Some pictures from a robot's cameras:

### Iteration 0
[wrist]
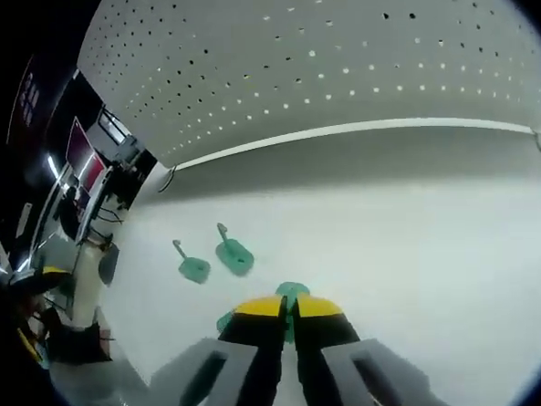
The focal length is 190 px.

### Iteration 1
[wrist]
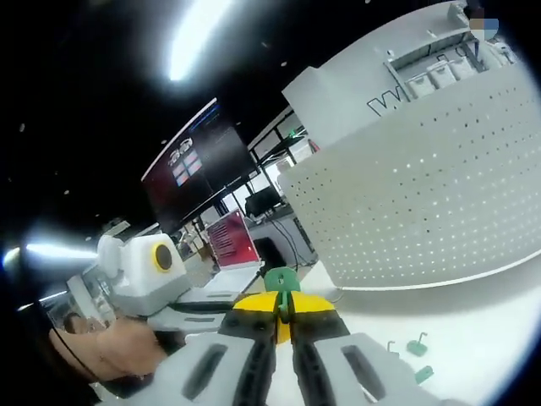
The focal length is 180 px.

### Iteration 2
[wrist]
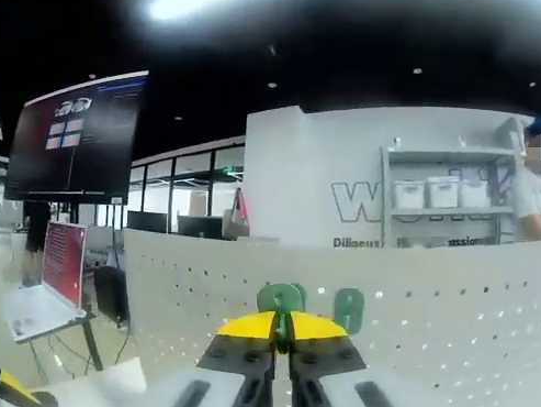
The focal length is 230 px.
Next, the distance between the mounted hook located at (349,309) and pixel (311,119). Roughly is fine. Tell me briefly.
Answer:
roughly 299 cm
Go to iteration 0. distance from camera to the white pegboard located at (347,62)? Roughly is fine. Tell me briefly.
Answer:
Around 13 cm.
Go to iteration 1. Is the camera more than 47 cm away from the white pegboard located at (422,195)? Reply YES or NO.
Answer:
NO
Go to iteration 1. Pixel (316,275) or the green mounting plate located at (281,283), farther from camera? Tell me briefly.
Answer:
Looks like pixel (316,275).
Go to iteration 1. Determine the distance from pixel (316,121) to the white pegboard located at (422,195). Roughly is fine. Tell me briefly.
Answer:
About 278 cm, straight-line.
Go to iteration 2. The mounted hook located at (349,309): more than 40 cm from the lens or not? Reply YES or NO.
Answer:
NO
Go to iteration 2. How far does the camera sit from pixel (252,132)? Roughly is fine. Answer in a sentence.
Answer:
Pixel (252,132) sits about 303 cm away.
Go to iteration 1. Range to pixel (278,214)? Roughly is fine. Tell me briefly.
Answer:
Roughly 282 cm.
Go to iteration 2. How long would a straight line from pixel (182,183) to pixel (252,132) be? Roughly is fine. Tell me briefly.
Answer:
Close to 223 cm.
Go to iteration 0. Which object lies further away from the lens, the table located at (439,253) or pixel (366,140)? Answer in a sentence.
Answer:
My answer is pixel (366,140).
